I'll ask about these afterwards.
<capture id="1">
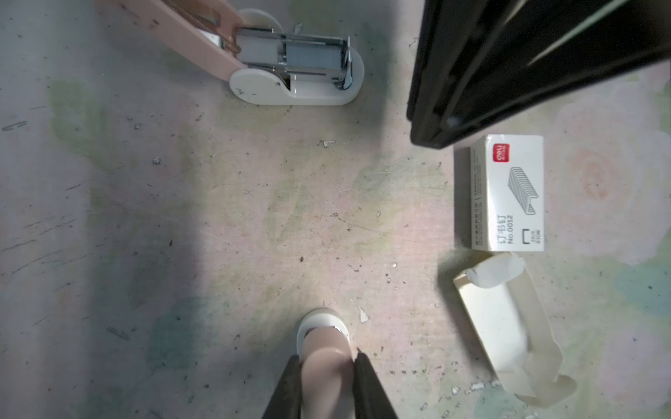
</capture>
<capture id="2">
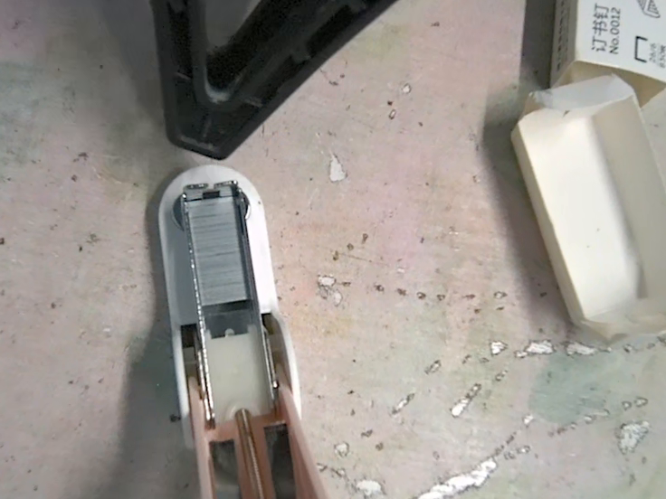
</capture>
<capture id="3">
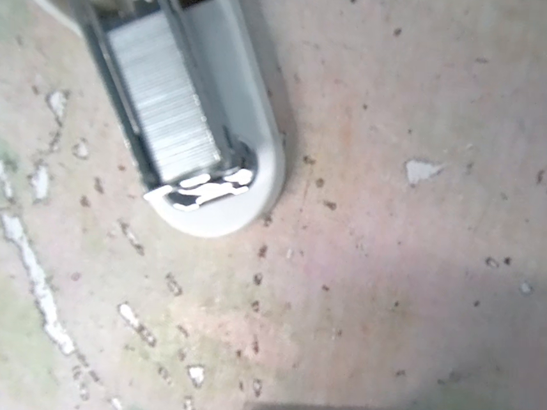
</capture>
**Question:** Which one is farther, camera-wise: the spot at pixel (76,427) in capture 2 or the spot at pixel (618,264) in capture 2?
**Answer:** The spot at pixel (618,264) in capture 2

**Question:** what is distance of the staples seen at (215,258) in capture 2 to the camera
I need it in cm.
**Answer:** Around 14.0 cm

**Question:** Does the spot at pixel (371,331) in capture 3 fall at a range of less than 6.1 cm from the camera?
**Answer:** Nope

